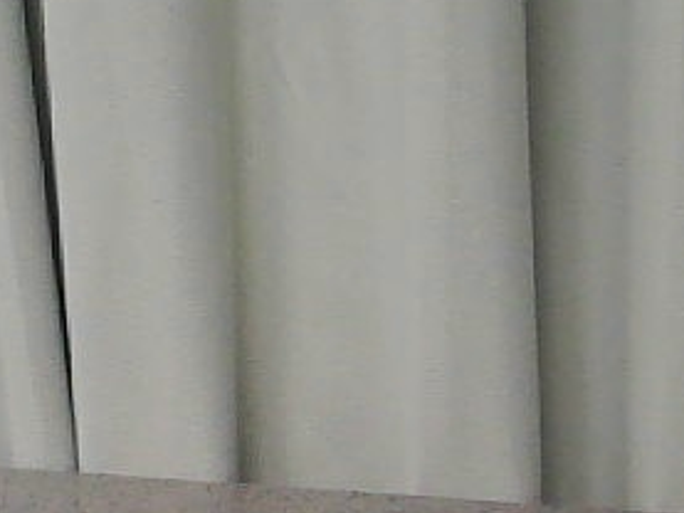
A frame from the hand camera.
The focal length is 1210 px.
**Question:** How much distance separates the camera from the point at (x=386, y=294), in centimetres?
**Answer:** 64.2

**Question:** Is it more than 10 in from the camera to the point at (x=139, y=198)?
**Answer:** Yes

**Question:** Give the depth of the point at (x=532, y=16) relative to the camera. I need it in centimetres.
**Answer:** 61.9

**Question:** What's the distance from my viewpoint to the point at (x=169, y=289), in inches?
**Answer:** 25.8

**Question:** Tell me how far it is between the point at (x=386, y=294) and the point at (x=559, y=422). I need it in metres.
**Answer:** 0.113

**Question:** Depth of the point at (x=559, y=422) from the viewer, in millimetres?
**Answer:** 643

